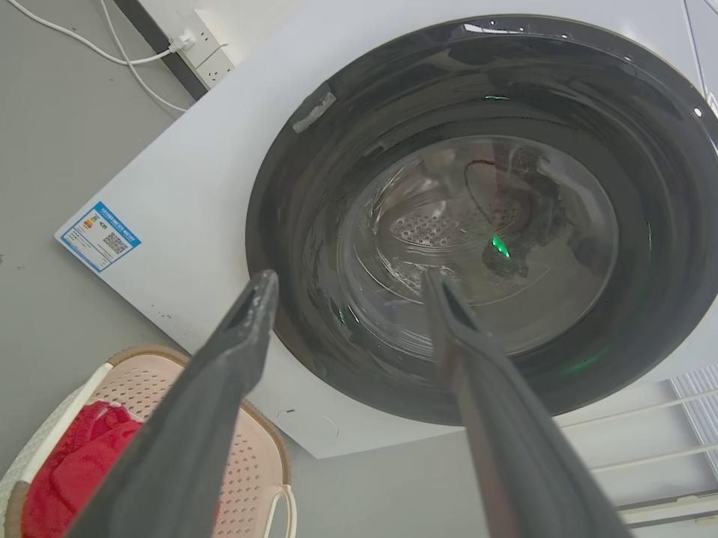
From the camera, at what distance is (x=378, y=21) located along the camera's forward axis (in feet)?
0.982

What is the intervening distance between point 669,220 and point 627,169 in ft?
0.238

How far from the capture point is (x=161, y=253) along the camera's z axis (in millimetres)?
488

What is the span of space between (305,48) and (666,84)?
303mm

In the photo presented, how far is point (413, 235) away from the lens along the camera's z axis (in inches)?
18.28

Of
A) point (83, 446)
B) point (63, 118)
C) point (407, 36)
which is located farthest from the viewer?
point (63, 118)

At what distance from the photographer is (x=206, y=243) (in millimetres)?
465

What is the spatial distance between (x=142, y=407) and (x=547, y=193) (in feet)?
1.928

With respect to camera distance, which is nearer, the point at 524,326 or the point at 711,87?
the point at 711,87

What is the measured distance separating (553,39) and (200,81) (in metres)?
0.938

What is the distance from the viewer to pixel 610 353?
0.438m

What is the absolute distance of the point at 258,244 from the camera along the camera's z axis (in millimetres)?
416

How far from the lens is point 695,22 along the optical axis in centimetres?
27.7

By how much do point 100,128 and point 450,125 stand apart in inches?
27.13

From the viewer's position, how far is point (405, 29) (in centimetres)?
29.8

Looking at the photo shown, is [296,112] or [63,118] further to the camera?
[63,118]

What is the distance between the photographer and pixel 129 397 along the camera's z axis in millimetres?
497

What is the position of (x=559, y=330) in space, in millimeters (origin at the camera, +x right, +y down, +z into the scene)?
(250, 77, 457)

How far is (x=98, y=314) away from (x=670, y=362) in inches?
32.91

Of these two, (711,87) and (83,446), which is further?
(83,446)

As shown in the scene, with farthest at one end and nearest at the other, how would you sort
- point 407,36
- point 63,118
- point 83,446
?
point 63,118
point 83,446
point 407,36

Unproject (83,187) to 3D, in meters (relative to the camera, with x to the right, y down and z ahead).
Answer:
(-0.468, -0.138, 0.603)

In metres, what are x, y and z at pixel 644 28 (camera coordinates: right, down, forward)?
(0.233, -0.197, 0.281)
